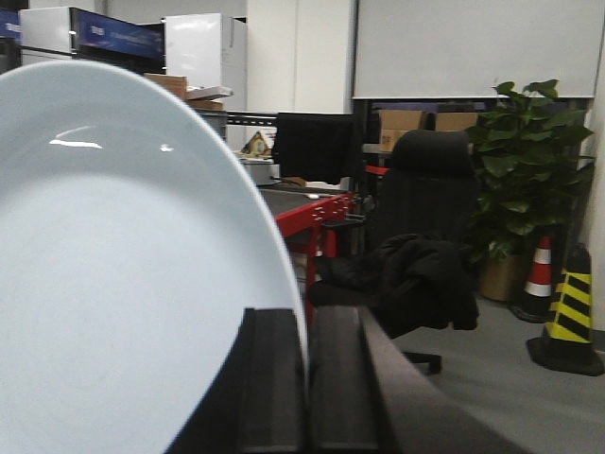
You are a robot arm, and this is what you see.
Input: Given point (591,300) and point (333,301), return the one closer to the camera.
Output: point (333,301)
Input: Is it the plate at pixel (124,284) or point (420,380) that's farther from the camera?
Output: plate at pixel (124,284)
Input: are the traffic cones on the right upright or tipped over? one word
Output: upright
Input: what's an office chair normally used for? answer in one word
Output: sitting
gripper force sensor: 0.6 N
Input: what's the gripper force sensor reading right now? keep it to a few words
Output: 0.6 N
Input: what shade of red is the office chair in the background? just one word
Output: black
